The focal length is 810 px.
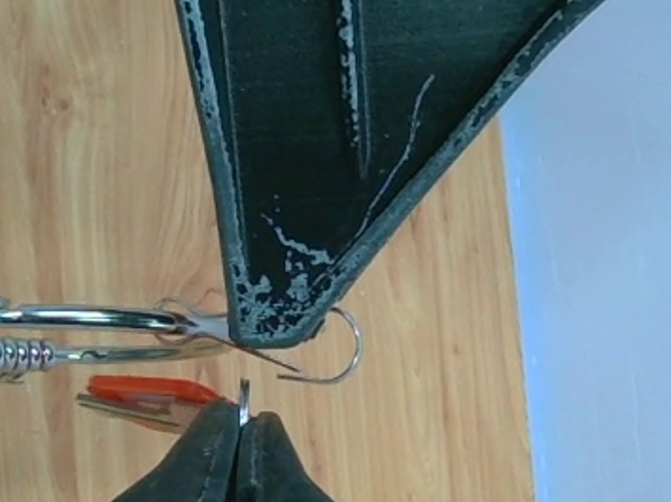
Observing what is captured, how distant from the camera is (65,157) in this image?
0.409 m

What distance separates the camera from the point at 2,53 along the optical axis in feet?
1.288

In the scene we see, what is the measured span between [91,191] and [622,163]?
0.439m

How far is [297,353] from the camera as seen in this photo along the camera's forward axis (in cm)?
50.9

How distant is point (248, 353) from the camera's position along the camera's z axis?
0.479 metres

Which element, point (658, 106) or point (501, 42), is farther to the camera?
point (658, 106)

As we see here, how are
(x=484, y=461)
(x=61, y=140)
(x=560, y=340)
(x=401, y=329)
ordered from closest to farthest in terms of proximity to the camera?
(x=61, y=140), (x=401, y=329), (x=484, y=461), (x=560, y=340)

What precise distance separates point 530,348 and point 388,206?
0.606 metres

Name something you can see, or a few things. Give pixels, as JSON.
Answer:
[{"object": "red-headed key", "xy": [144, 391]}, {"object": "keyring", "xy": [87, 316]}]

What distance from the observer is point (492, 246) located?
69.6cm

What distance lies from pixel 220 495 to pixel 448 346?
21.30 inches

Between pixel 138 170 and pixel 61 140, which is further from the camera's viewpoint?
pixel 138 170

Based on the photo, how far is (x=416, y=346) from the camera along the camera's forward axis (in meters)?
0.600

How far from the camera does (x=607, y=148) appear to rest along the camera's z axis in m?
0.683

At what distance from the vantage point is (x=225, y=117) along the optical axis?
127 millimetres

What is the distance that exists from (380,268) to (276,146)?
454mm

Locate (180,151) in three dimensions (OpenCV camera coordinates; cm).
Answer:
(-8.9, -5.6, 46.5)

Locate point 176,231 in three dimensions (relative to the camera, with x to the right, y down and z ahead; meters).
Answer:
(-0.090, -0.011, 0.453)
